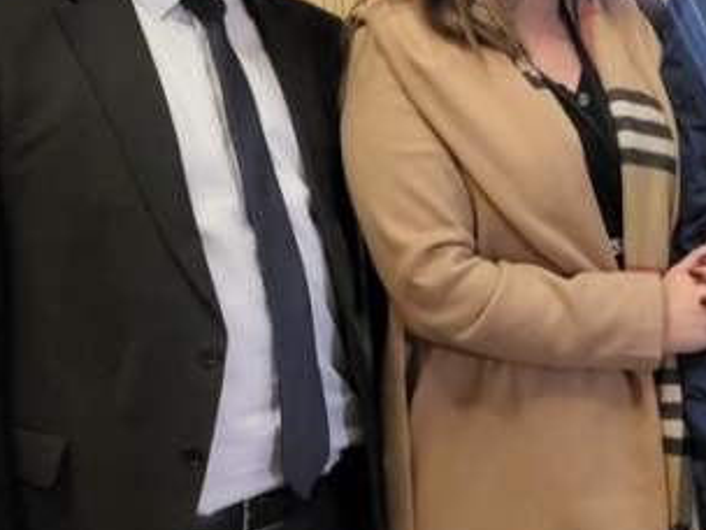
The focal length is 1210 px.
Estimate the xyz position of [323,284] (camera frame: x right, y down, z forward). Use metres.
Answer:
(-0.03, 0.02, 1.53)

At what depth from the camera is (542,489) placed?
4.53 feet

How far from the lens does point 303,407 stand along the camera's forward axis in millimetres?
1490

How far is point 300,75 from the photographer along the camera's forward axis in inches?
62.5

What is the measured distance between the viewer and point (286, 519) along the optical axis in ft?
4.99

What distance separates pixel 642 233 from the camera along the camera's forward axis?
4.44 feet

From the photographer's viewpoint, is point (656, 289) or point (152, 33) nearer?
point (656, 289)

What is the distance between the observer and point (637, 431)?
4.52ft

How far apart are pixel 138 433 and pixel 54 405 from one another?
10 centimetres

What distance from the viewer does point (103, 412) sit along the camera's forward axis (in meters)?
1.43

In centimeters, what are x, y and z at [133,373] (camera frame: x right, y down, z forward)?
(-23, 12, 142)

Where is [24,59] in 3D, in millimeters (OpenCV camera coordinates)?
(-369, -238, 1466)

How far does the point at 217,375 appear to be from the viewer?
4.68ft

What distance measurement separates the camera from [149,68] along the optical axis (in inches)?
58.3

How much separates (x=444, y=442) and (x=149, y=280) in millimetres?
379

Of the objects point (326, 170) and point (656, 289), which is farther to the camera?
point (326, 170)

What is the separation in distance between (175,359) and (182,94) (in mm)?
325

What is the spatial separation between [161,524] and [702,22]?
0.82 m

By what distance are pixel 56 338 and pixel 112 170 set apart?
193mm

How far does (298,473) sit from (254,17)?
1.92ft
